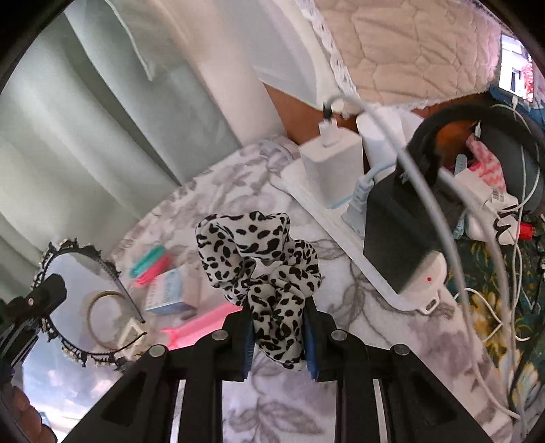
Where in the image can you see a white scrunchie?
(262, 259)

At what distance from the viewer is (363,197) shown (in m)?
0.123

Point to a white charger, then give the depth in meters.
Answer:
(329, 164), 0.136 meters

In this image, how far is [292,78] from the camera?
154mm

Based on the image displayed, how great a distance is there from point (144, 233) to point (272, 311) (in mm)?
365

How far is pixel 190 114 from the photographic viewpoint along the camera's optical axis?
275 millimetres

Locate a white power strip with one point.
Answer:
(327,218)

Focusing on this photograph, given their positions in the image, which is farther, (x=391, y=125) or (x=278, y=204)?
(x=278, y=204)

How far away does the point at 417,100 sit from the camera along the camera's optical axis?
0.137 meters

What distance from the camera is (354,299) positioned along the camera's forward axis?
151 mm

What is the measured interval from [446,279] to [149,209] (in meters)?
0.454

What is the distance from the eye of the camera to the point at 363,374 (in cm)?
5.5

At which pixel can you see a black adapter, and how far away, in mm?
(399, 232), 80 mm

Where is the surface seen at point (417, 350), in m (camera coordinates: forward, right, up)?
(0.110, 0.102, -0.078)

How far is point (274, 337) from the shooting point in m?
0.091

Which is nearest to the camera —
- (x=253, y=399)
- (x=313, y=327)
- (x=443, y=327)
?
(x=313, y=327)

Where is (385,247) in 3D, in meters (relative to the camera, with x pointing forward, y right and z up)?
(0.099, 0.057, -0.004)

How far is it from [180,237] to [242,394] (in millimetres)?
231

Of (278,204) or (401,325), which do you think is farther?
(278,204)

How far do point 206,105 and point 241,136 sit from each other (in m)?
0.092

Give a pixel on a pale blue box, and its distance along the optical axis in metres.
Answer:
(172, 290), 0.203 metres

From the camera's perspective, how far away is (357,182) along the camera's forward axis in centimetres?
12.1
